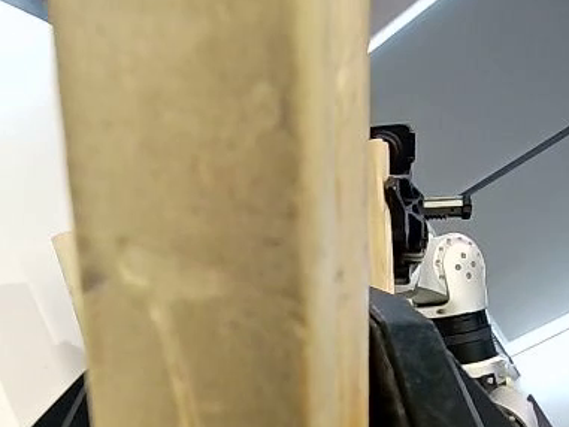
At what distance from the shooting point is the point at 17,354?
0.851 ft

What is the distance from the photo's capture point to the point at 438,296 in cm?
33.8

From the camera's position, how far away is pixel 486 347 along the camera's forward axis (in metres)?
0.346

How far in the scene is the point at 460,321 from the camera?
341mm

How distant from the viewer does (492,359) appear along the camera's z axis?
0.348 m

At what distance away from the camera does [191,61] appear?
42 mm

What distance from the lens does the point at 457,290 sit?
1.117 feet
